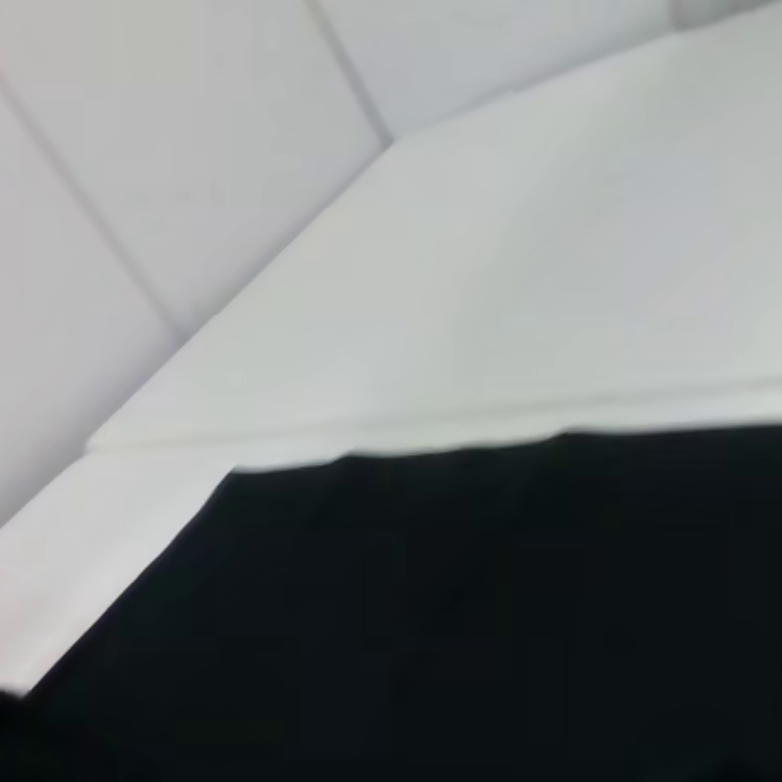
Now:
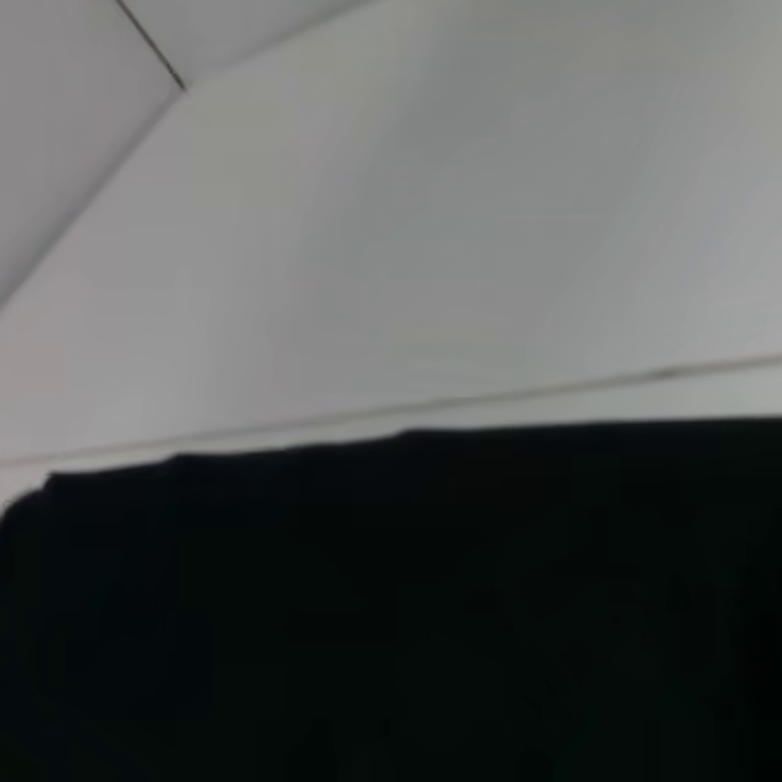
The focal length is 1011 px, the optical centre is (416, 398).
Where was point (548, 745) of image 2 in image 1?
[678, 643]
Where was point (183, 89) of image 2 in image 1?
[383, 150]
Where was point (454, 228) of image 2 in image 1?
[626, 259]
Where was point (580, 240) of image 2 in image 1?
[743, 268]
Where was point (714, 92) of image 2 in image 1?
out of view
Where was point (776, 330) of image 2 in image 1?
out of view
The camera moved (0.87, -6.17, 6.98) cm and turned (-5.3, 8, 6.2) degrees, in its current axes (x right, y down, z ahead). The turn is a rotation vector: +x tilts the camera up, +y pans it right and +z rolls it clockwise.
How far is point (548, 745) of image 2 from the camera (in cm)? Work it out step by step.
Same point in image 1: (678, 643)
Lens distortion: small
Corrected for the turn = (678, 643) rotated by (5.3, -8, -6.2) degrees = (548, 520)
Disparity in y = 520 − 745 = -225 px
Pixels from centre = 520 − 398 = 122 px
Depth = (focal length × move down − pixels from centre × move ahead) / disparity = (1011 × (-6.17) − 122 × 6.98) / (-225) = (-6237.87 − 851.56) / (-225) = -7089.43 / (-225) = 31.5 cm
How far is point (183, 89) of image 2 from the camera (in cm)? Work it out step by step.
Same point in image 1: (383, 150)
Lens distortion: small
Corrected for the turn = (383, 150) rotated by (5.3, -8, -6.2) degrees = (204, 56)
Disparity in y = 56 − 89 = -33 px
Pixels from centre = 56 − 398 = -342 px
Depth = (focal length × move down − pixels from centre × move ahead) / disparity = (1011 × (-6.17) − (-342) × 6.98) / (-33) = (-6237.87 − (-2387.16)) / (-33) = -3850.71 / (-33) = 116.7 cm
